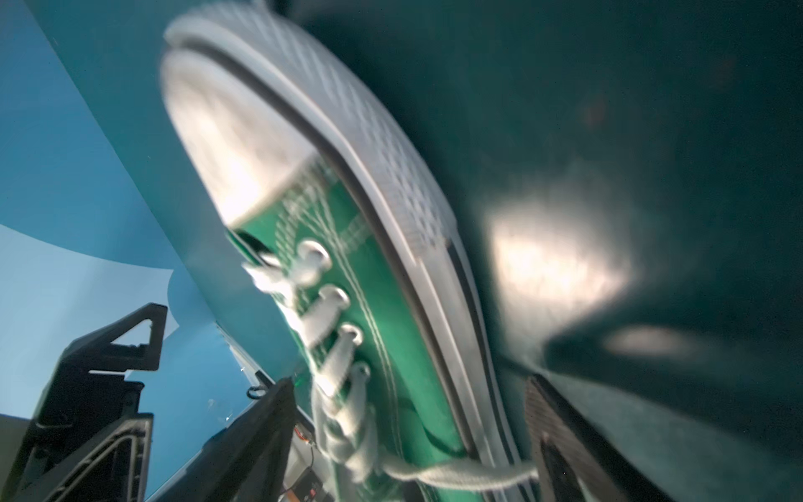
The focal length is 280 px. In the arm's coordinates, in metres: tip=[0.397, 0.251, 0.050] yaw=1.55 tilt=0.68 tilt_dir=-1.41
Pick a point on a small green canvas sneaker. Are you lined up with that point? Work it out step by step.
Small green canvas sneaker: pixel (330, 201)
Where the gripper would land if lowered straight down: (407, 382)
Gap right in the image ~ -0.024 m
Gap up in the image ~ 0.058 m
Image right, in the arm's axes = (cos(yaw), sin(yaw)) = (cos(1.55), sin(1.55)) = (0.021, 1.000)
Image up, in the arm's axes = (-sin(yaw), cos(yaw)) = (-1.000, 0.021)
Move = gap right * image right + gap up * image up = -0.024 * (0.021, 1.000) + 0.058 * (-1.000, 0.021) = (-0.059, -0.023) m
Goal = tip + move = (0.397, 0.251) + (-0.059, -0.023) = (0.338, 0.228) m
Distance to move = sqrt((-0.059)**2 + (-0.023)**2) = 0.063 m
Lined up (within 0.02 m)? 0.063 >= 0.02, so no
